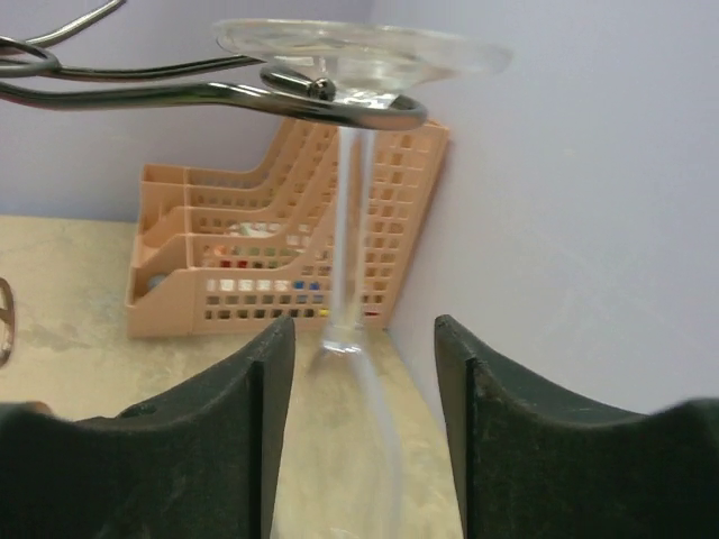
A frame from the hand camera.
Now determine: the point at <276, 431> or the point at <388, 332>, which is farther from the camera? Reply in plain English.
Comparing the point at <276, 431> with the point at <388, 332>, the object at greater depth is the point at <388, 332>.

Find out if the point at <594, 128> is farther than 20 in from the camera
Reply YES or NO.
NO

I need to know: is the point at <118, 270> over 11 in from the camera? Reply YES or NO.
YES

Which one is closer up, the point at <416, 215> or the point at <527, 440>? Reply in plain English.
Between the point at <416, 215> and the point at <527, 440>, the lens is nearest to the point at <527, 440>.

